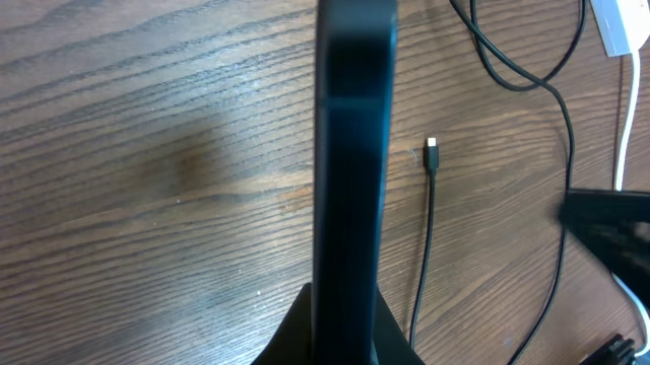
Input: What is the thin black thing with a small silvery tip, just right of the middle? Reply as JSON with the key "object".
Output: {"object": "cable"}
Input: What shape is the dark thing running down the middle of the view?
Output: It is a long, narrow, upright bar.
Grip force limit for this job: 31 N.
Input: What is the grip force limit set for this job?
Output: 31 N
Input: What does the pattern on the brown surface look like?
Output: It has dark, wavy streaks like wood grain.
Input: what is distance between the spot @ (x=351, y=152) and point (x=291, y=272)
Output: 21.8 cm.
